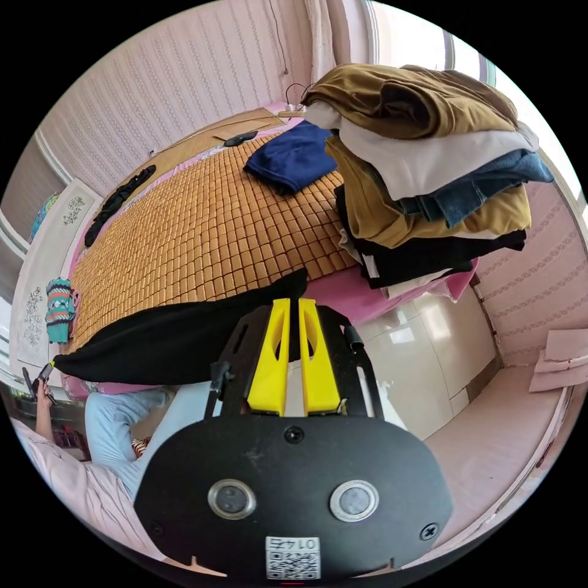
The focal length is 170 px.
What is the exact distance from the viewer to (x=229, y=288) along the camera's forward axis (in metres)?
0.353

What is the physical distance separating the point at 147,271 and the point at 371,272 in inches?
24.38

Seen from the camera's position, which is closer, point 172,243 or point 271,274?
point 271,274

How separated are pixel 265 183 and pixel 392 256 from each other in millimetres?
450

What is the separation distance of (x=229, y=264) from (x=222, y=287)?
5.8 centimetres

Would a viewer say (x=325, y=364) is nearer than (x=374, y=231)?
Yes

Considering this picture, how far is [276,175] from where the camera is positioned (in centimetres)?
40.9

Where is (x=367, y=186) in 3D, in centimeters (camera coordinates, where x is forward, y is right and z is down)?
(18.5, 9.2, -14.9)

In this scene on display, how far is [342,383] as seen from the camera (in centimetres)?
6.5

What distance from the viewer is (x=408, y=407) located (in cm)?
67.4

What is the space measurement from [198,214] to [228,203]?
10.9 cm

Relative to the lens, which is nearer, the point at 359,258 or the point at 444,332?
the point at 359,258

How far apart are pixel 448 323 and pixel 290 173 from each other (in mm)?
1092

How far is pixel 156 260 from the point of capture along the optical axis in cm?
42.5

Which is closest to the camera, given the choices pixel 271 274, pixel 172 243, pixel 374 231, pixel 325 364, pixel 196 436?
pixel 196 436

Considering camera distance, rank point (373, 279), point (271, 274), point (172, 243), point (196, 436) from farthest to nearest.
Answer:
point (172, 243) → point (271, 274) → point (373, 279) → point (196, 436)

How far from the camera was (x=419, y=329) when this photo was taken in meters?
0.791

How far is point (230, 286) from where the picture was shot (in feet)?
1.164

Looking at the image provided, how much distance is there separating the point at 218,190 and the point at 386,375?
1080mm

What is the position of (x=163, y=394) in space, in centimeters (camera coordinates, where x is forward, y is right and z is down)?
(78.3, -83.6, 58.8)

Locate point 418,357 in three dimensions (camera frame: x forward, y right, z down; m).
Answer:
(0.747, 0.639, 0.300)

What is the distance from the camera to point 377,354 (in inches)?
31.07

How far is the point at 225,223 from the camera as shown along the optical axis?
42.2 cm
